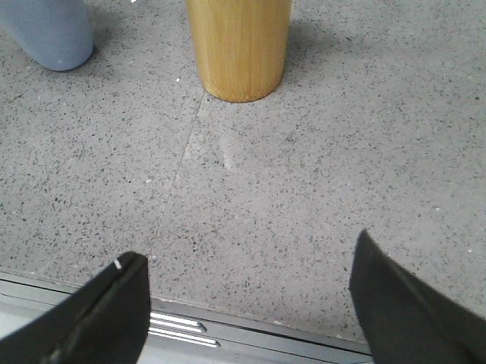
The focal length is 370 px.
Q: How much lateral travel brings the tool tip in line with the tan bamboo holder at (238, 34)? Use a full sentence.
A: The left/right gap between the gripper fingers and the tan bamboo holder measures 0.006 m left.
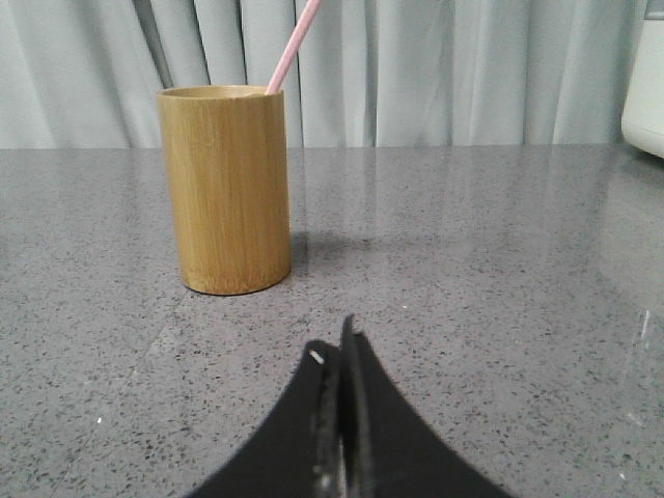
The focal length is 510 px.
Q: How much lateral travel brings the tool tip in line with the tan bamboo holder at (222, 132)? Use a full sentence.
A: The left/right gap between the gripper fingers and the tan bamboo holder measures 0.068 m left.
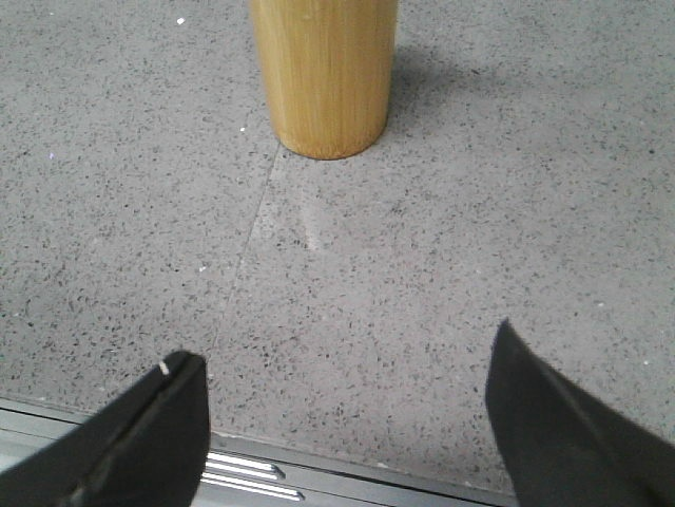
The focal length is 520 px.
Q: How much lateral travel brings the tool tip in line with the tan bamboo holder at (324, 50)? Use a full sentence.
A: The left/right gap between the gripper fingers and the tan bamboo holder measures 0.009 m left.
